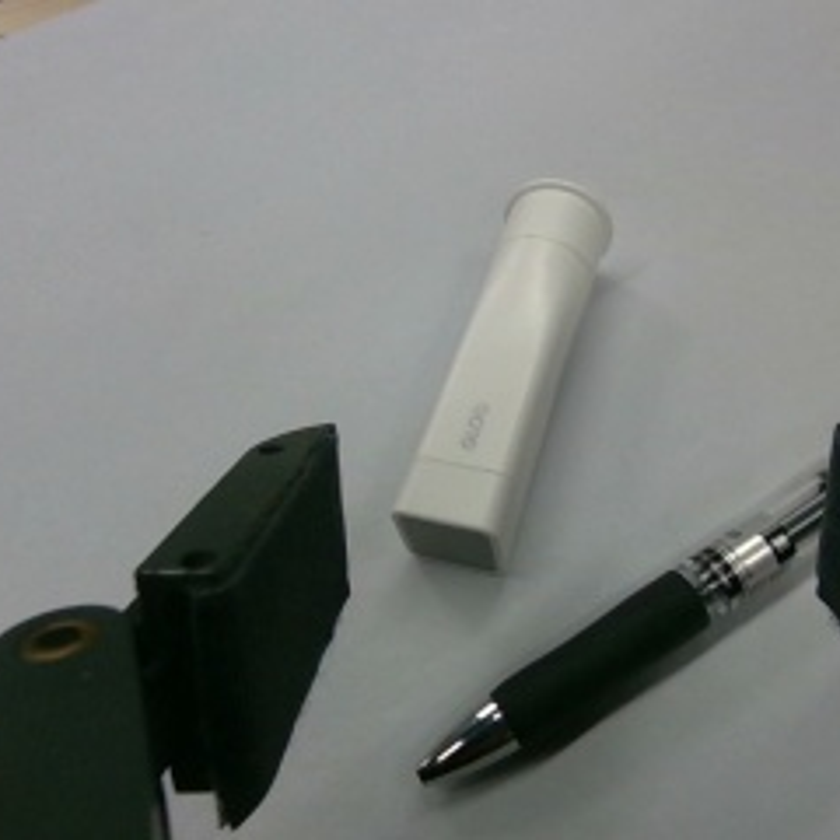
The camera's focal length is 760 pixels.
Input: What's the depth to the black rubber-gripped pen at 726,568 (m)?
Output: Approx. 0.134 m.
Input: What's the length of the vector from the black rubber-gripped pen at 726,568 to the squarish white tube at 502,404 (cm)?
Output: Approx. 5.1 cm.
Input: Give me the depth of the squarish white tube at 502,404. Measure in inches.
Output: Approx. 5.7 in.
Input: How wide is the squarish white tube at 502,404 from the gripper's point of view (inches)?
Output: Approx. 0.9 in.
